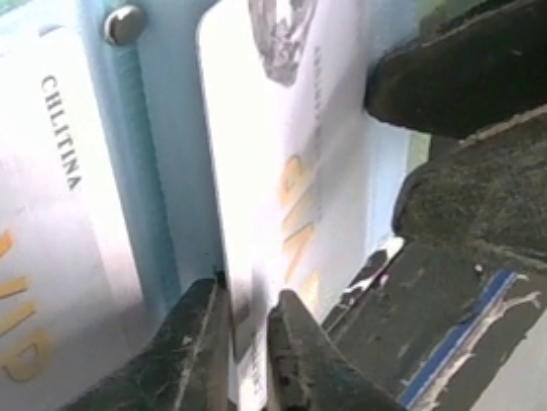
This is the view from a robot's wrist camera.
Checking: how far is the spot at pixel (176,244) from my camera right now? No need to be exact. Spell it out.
one hundred forty-five millimetres
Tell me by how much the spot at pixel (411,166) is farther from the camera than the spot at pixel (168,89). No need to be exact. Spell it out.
seventy-three millimetres
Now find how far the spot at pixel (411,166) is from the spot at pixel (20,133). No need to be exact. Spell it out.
one hundred eleven millimetres
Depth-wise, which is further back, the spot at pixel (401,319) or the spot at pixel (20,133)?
the spot at pixel (401,319)
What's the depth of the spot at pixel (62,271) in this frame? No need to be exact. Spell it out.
one hundred twenty-three millimetres
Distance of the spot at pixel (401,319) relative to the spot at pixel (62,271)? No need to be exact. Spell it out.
one hundred forty-eight millimetres
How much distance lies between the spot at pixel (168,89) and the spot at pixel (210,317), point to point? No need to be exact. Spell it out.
thirty-four millimetres
